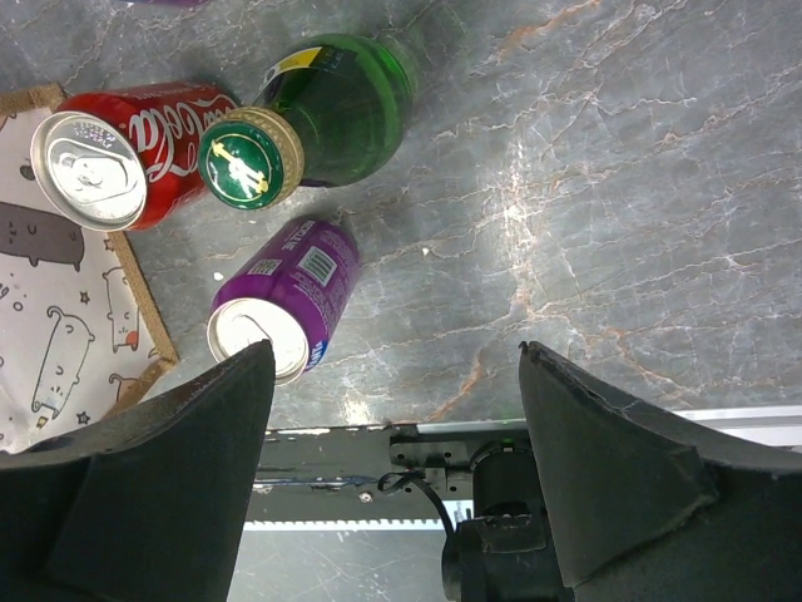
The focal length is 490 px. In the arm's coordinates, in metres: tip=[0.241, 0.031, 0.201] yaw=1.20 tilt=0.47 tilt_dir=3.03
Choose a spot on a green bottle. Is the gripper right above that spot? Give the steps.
Green bottle: at (323, 124)
Spot straight below the gripper: (434, 204)
Offset right in the image ≈ -0.030 m
Offset up in the image ≈ 0.062 m
Image right, in the arm's axes = (cos(yaw), sin(yaw)) = (cos(1.20), sin(1.20)) = (0.362, 0.932)
Image up, in the arm's axes = (-sin(yaw), cos(yaw)) = (-0.932, 0.362)
Move = offset right × image right + offset up × image up = -0.030 × (0.362, 0.932) + 0.062 × (-0.932, 0.362) = (-0.069, -0.006) m
New position = tip + move = (0.241, 0.031) + (-0.069, -0.006) = (0.172, 0.025) m
Length of the move = √((-0.069)² + (-0.006)²) = 0.069 m
Lined up (within 0.02 m)? 0.069 ≥ 0.02, so no
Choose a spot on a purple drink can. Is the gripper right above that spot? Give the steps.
Purple drink can: at (288, 295)
Spot straight below the gripper: (434, 204)
Offset right in the image ≈ -0.065 m
Offset up in the image ≈ -0.022 m
Image right, in the arm's axes = (cos(yaw), sin(yaw)) = (cos(1.20), sin(1.20)) = (0.362, 0.932)
Image up, in the arm's axes = (-sin(yaw), cos(yaw)) = (-0.932, 0.362)
Move = offset right × image right + offset up × image up = -0.065 × (0.362, 0.932) + (-0.022) × (-0.932, 0.362) = (-0.003, -0.069) m
New position = tip + move = (0.241, 0.031) + (-0.003, -0.069) = (0.238, -0.038) m
Length of the move = √((-0.003)² + (-0.069)²) = 0.069 m
Lined up (within 0.02 m)? 0.069 ≥ 0.02, so no
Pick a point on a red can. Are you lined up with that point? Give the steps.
Red can: at (115, 151)
Spot straight below the gripper: (434, 204)
Offset right in the image ≈ -0.134 m
Offset up in the image ≈ 0.049 m
Image right, in the arm's axes = (cos(yaw), sin(yaw)) = (cos(1.20), sin(1.20)) = (0.362, 0.932)
Image up, in the arm's axes = (-sin(yaw), cos(yaw)) = (-0.932, 0.362)
Move = offset right × image right + offset up × image up = -0.134 × (0.362, 0.932) + 0.049 × (-0.932, 0.362) = (-0.094, -0.107) m
New position = tip + move = (0.241, 0.031) + (-0.094, -0.107) = (0.147, -0.076) m
Length of the move = √((-0.094)² + (-0.107)²) = 0.142 m
Lined up (within 0.02 m)? 0.142 ≥ 0.02, so no
